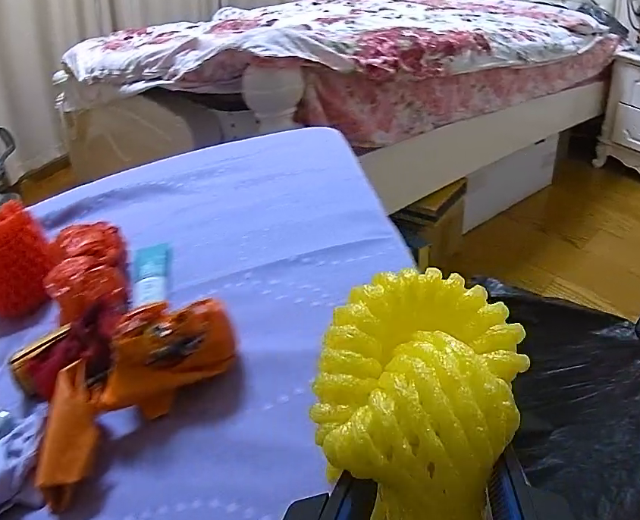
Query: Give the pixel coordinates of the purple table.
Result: [242, 230]
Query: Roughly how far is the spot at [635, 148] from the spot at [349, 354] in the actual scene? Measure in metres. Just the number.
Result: 2.014
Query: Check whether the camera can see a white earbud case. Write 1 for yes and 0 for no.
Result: 0
